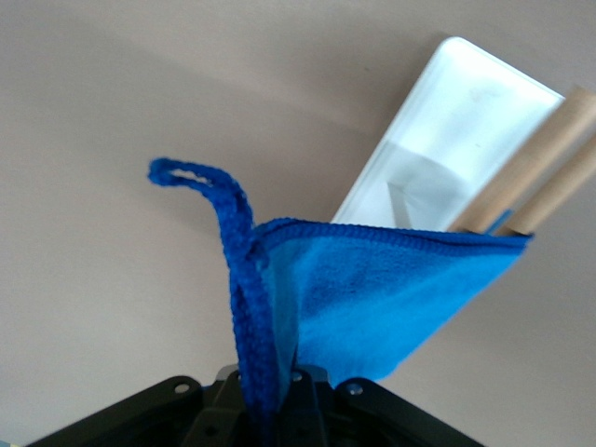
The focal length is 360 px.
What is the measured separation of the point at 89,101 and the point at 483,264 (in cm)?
34.6

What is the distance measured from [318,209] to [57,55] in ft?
0.84

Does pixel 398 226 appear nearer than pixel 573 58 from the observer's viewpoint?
No

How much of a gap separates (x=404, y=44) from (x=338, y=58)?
4.9cm

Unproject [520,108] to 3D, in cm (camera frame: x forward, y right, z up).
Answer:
(27.4, 16.8, 9.1)

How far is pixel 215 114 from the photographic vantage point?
0.31 m

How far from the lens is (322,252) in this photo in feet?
0.81

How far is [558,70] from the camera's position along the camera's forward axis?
0.863 feet

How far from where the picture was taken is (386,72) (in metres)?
0.28

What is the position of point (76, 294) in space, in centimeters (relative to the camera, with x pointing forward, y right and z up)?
(43.1, -27.0, -8.1)

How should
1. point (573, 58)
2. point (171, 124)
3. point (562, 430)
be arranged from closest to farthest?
point (573, 58) < point (171, 124) < point (562, 430)

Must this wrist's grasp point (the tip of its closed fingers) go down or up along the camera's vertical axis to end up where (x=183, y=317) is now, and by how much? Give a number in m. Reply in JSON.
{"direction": "down", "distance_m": 0.045}

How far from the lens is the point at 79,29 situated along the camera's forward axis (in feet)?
0.94

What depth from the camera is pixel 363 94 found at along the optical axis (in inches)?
11.28

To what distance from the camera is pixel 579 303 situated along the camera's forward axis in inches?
14.19

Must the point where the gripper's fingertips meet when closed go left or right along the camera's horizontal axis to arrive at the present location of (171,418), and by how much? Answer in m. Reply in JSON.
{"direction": "left", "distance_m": 0.027}

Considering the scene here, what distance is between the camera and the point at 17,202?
37.3cm

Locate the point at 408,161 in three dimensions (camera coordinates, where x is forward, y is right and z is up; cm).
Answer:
(30.6, 9.1, 5.6)

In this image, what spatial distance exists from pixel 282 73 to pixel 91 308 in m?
0.36

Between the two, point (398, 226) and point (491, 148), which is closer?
point (491, 148)

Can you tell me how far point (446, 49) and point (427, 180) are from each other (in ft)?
0.34

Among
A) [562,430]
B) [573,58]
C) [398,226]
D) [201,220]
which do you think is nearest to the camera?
[573,58]

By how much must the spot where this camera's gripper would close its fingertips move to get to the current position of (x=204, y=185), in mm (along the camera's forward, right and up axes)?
(81, -55, 91)

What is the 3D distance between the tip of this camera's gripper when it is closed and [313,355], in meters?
0.12

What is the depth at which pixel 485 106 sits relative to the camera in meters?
0.28

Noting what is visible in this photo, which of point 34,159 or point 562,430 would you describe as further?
point 562,430

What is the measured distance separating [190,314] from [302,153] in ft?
0.79
